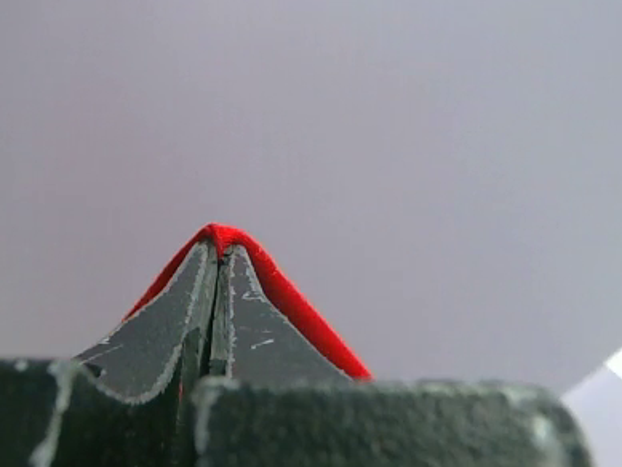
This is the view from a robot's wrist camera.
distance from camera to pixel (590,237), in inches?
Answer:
Looks like 38.7 in.
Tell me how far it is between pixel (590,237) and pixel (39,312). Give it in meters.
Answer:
Just about 0.802 m.
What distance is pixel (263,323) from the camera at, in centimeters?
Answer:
I'd say 9.6 cm.
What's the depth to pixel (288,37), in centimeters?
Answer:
It's roughly 75.2 cm from the lens.
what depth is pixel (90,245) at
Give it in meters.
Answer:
Its depth is about 0.789 m.
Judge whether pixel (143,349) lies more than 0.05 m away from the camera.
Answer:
yes
